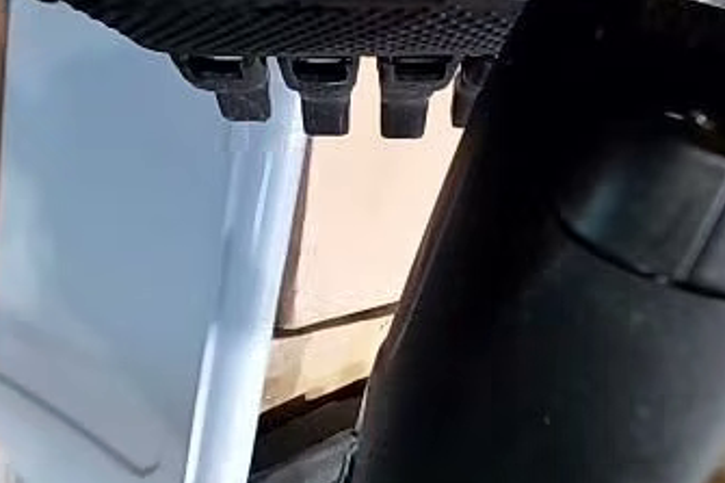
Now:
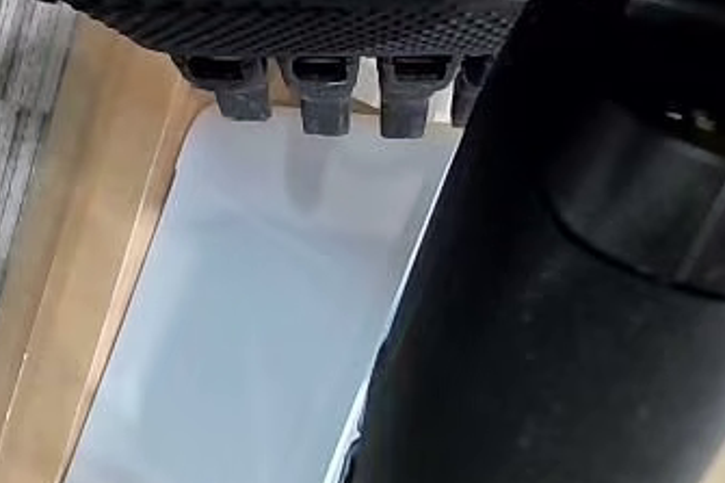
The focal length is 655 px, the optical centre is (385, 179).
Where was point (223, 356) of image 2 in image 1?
[106, 182]
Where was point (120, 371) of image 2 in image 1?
[15, 231]
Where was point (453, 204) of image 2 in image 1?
on the gripper
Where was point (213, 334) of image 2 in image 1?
[91, 163]
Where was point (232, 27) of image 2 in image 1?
on the gripper
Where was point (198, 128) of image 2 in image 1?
out of view
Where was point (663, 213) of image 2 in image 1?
on the gripper
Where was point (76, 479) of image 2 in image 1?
out of view
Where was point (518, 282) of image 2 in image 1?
on the gripper
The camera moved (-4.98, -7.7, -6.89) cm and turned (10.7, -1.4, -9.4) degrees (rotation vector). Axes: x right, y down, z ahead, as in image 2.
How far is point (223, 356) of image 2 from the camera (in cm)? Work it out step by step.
Match in image 1: (106, 182)
Lens distortion: small
Without the rotation = (106, 182) rotated by (-10.7, 1.4, 9.4) degrees = (115, 260)
Disparity in x = 115 - 223 = -108 px
Pixels from centre = 115 - 385 = -270 px
Depth = (focal length × move right - pixels from centre × move ahead) / disparity = (655 × (-4.98) - (-270) × (-6.89)) / (-108) = (-3261.9 - 1860.3) / (-108) = -5122.2 / (-108) = 47.4 cm
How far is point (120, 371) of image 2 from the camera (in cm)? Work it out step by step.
Match in image 1: (15, 231)
Lens distortion: small
Without the rotation = (15, 231) rotated by (-10.7, 1.4, 9.4) degrees = (14, 294)
Disparity in x = 14 - 120 = -106 px
Pixels from centre = 14 - 385 = -371 px
Depth = (focal length × move right - pixels from centre × move ahead) / disparity = (655 × (-4.98) - (-371) × (-6.89)) / (-106) = (-3261.9 - 2556.19) / (-106) = -5818.09 / (-106) = 54.9 cm
